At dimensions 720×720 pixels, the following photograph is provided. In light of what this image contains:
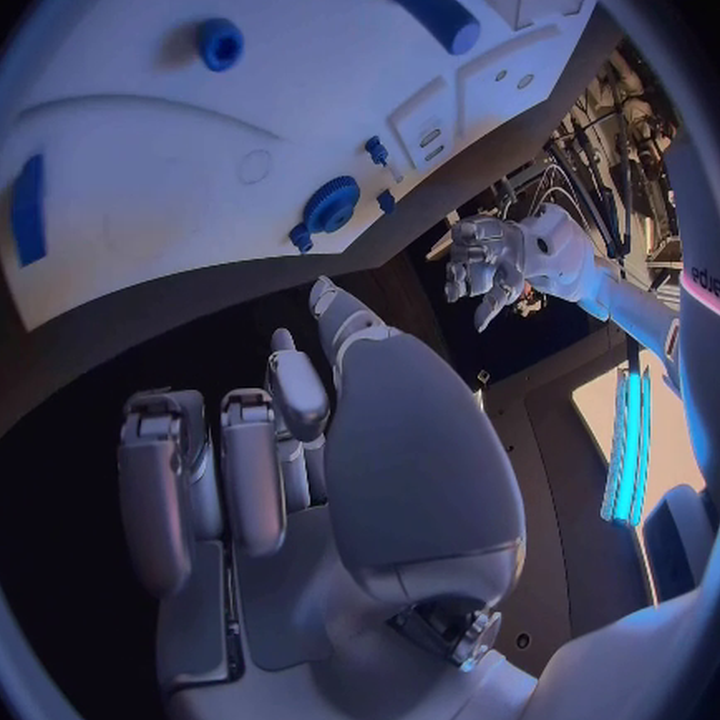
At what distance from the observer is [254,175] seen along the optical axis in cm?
11.6

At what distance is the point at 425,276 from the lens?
9.049 feet

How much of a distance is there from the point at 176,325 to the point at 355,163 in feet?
0.78

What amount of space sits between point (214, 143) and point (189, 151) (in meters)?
0.01

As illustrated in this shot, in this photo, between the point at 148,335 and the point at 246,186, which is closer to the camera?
the point at 246,186

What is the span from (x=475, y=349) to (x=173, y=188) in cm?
324.1

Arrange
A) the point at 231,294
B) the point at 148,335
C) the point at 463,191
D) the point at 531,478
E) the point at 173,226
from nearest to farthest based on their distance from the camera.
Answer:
the point at 173,226, the point at 148,335, the point at 231,294, the point at 463,191, the point at 531,478

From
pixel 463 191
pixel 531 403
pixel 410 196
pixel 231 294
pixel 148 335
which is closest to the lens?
pixel 148 335

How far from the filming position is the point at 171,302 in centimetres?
17.0

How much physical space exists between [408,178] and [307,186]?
0.16 metres

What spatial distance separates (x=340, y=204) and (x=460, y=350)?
118.78 inches

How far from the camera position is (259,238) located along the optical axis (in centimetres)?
18.3

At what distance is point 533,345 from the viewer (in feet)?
8.92

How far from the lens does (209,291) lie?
0.21 metres

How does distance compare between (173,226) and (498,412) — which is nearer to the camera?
(173,226)

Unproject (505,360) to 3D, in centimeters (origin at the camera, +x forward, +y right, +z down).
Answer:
(283.5, 207.0, -1.0)

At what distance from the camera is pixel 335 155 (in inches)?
5.78

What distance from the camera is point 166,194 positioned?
0.08m

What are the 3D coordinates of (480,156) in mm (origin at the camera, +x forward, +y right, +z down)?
(291, 205, -274)

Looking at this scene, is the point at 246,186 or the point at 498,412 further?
the point at 498,412

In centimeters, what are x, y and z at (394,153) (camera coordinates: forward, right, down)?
(18.5, 3.5, -16.2)

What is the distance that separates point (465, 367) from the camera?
2903 mm

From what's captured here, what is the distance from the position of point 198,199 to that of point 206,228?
28mm
